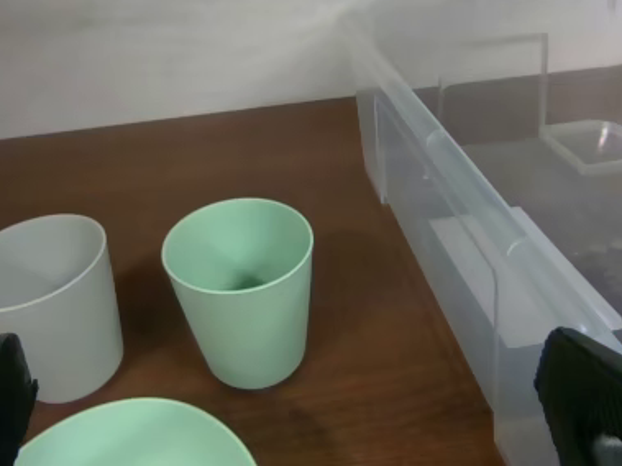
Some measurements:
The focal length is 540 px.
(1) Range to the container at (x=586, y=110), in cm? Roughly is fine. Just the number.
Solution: 47
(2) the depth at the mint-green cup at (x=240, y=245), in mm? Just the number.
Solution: 315
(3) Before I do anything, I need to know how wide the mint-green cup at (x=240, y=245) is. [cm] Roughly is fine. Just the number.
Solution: 6
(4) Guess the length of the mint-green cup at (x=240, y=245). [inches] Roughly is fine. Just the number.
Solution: 4
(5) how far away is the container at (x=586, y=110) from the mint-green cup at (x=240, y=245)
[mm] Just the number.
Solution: 347
